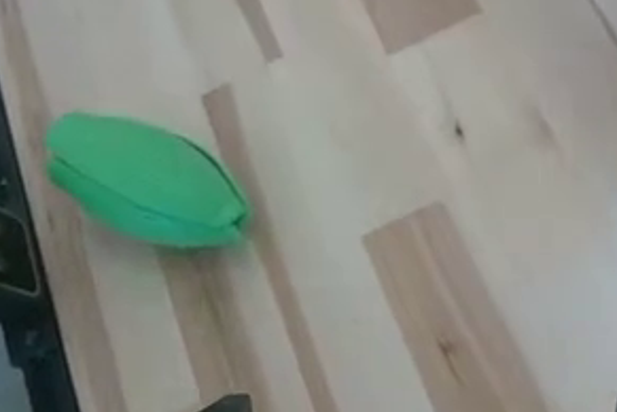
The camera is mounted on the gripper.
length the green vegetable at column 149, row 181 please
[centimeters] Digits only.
8.8
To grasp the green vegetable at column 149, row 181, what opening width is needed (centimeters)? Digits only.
4.7
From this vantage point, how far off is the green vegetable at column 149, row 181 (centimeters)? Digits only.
27.6
